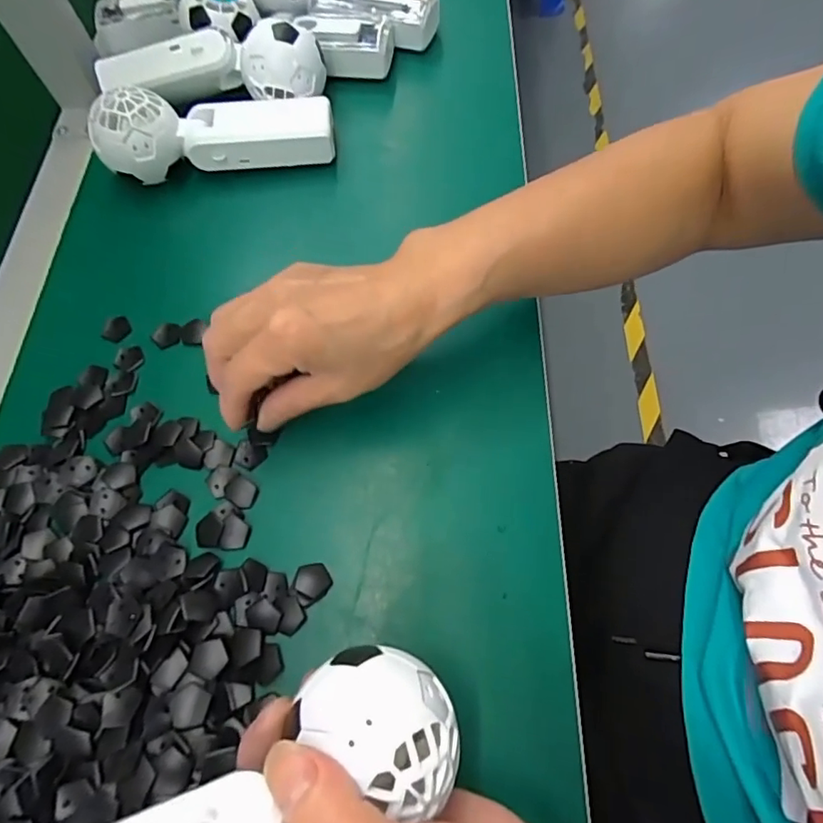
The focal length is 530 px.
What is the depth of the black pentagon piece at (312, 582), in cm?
28.6
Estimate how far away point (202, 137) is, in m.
0.369
